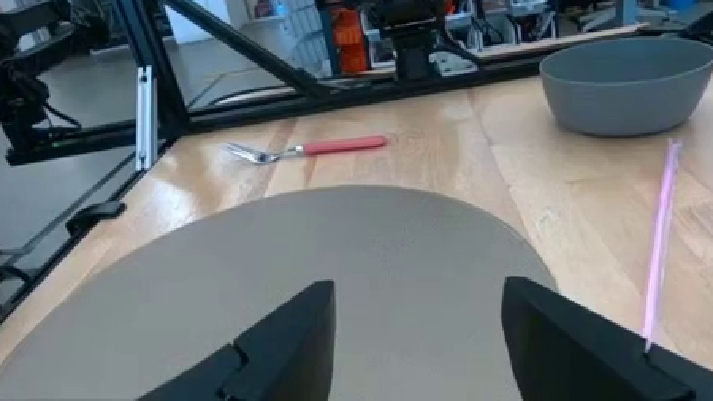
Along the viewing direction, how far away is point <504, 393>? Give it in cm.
around 26.3 cm
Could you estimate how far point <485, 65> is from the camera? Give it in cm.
around 75.8 cm
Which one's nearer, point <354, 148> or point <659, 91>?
point <659, 91>
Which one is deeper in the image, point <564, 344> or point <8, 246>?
point <8, 246>
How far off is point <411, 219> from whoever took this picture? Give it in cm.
around 43.9 cm
